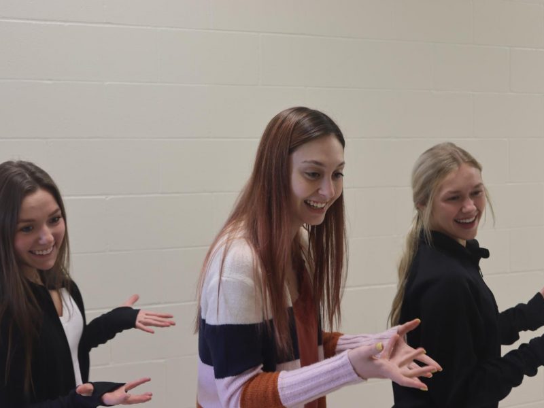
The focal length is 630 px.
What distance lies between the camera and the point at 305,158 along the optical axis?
5.15 ft

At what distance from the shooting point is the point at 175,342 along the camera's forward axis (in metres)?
2.74

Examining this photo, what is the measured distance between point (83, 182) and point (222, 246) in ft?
4.18

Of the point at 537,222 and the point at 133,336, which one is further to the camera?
the point at 537,222

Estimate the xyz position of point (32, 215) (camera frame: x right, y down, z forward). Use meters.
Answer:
(-0.69, 0.03, 1.80)

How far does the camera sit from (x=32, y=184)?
1819mm

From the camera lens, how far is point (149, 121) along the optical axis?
2.67m

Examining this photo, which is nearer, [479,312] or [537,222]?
[479,312]

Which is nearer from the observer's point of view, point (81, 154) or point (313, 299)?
point (313, 299)

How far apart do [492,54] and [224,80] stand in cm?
146

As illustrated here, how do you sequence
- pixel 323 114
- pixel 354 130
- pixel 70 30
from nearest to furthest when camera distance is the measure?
pixel 323 114, pixel 70 30, pixel 354 130

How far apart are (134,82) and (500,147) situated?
1.91 meters

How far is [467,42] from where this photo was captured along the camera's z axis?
322 cm

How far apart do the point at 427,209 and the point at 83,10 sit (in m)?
1.59

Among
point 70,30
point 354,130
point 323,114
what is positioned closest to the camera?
point 323,114

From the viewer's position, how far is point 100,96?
2596mm

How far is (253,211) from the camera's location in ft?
5.16

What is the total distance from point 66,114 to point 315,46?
1.17 metres

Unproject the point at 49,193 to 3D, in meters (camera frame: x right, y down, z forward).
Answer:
(-0.66, -0.03, 1.87)

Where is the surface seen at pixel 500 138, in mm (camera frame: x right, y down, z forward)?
(1202, -345, 3294)

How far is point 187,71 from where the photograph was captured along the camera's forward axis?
2719mm

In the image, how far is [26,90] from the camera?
98.5 inches

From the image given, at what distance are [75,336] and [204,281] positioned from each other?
24.3 inches
